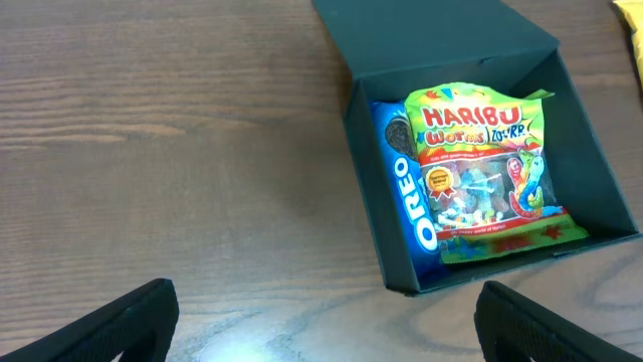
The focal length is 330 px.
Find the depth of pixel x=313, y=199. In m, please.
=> That's 0.329 metres.
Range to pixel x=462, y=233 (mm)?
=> Somewhere near 312 millimetres.
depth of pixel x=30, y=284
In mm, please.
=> It's roughly 291 millimetres from the lens.
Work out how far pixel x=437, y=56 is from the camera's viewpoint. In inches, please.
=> The depth is 11.6 inches.
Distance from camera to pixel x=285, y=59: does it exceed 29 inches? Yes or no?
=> no
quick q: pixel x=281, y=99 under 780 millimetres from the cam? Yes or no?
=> yes
